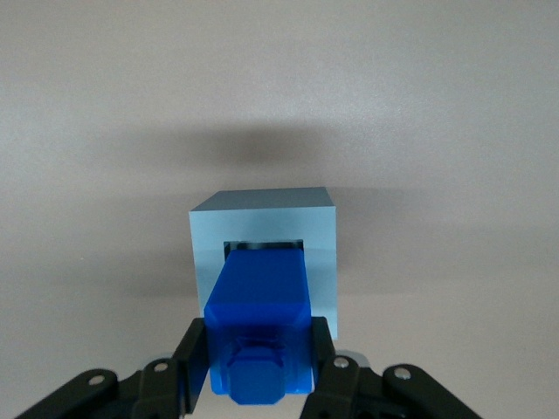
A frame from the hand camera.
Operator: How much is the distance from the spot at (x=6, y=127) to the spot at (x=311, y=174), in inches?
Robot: Around 10.3 inches.
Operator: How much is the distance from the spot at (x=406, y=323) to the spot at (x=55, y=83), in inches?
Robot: Around 14.4 inches.
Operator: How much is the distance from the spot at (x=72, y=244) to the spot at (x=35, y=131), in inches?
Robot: Around 4.0 inches.
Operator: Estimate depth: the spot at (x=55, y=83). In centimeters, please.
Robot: 27.4 centimeters from the camera.
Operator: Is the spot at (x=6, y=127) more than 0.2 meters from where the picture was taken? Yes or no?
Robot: Yes
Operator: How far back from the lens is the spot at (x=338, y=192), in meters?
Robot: It's about 0.284 meters away.
